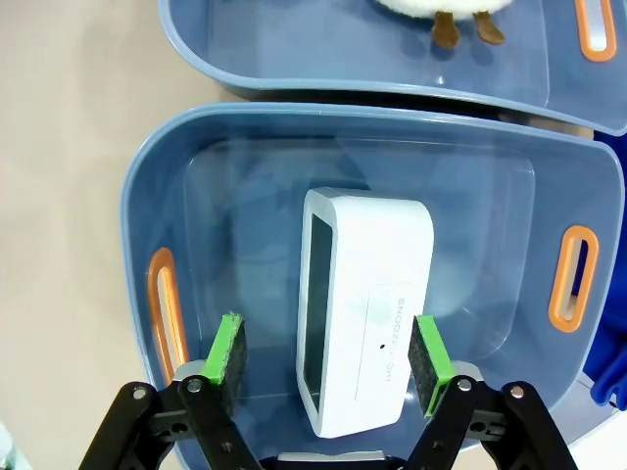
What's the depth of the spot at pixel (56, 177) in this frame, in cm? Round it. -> 16
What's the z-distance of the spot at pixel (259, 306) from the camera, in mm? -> 211
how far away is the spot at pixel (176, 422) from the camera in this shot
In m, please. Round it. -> 0.09
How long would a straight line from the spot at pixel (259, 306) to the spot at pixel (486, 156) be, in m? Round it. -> 0.17
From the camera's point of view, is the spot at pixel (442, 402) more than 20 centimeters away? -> No.
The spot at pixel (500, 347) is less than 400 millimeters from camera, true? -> Yes.
